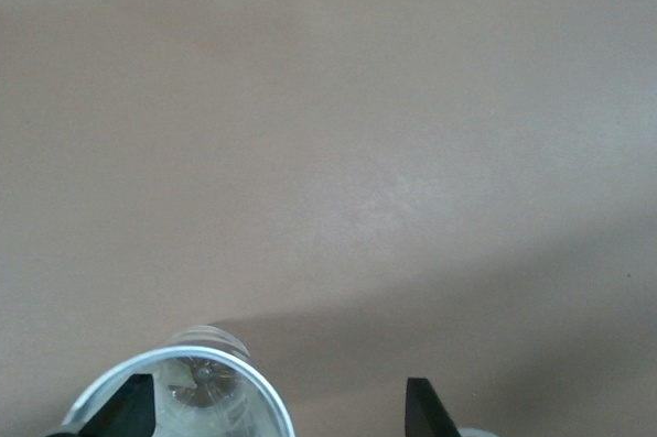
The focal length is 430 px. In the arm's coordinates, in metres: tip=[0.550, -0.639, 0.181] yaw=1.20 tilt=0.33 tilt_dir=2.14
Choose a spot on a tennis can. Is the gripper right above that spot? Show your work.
Tennis can: pixel (216, 434)
Where the gripper would land: (276, 396)
Offset right in the image ≈ -0.024 m
Offset up in the image ≈ -0.031 m
Image right, in the arm's axes = (cos(yaw), sin(yaw)) = (cos(1.20), sin(1.20)) = (0.362, 0.932)
Image up, in the arm's axes = (-sin(yaw), cos(yaw)) = (-0.932, 0.362)
Move = offset right × image right + offset up × image up = -0.024 × (0.362, 0.932) + (-0.031) × (-0.932, 0.362) = (0.020, -0.034) m
Target = tip + move = (0.550, -0.639) + (0.020, -0.034) = (0.570, -0.673) m
Distance to move = √(0.020² + (-0.034)²) = 0.039 m
Lined up (within 0.02 m)? 0.039 ≥ 0.02, so no
